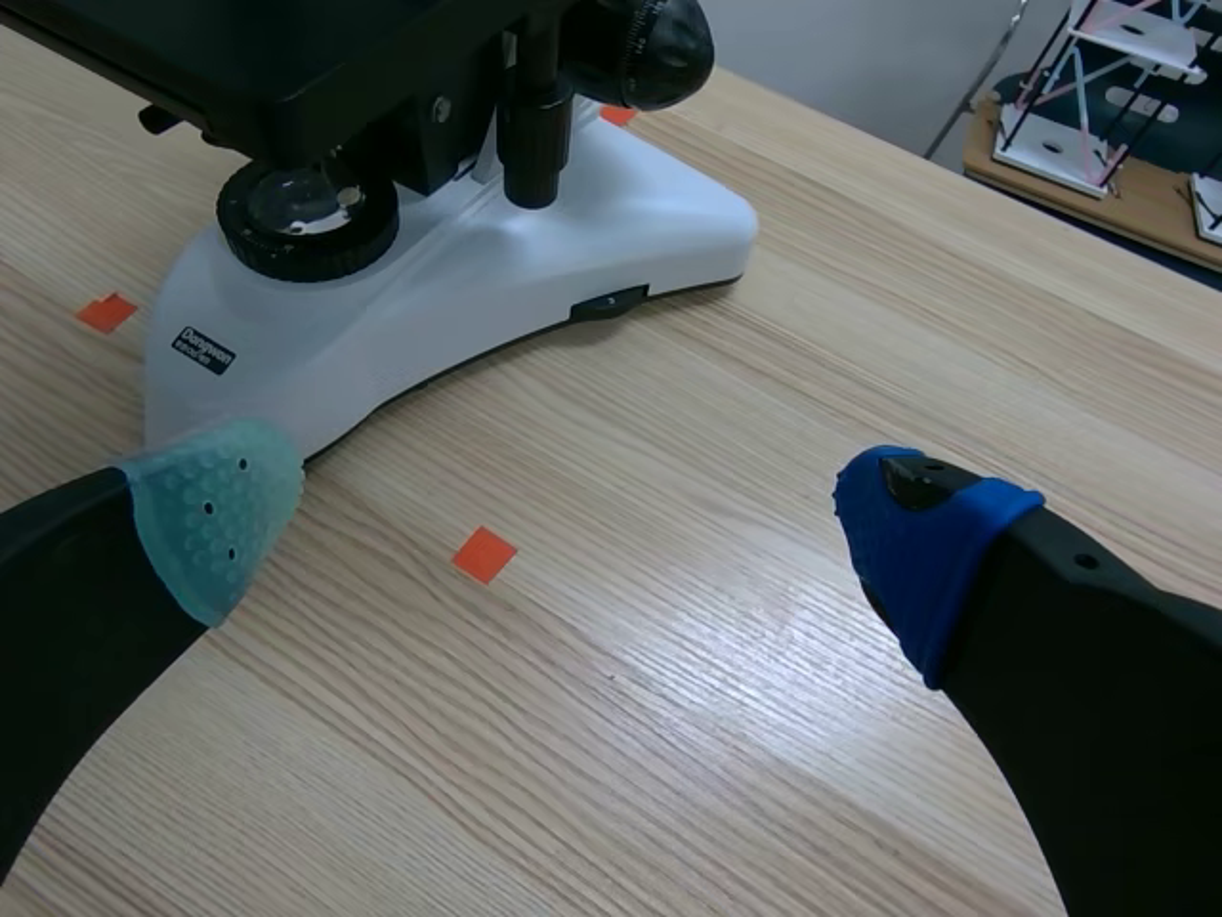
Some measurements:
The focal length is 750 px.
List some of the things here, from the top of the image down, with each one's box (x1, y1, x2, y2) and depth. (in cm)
orange tape square: [76, 292, 137, 334]; 34.4 cm
orange tape square: [453, 527, 517, 585]; 30.6 cm

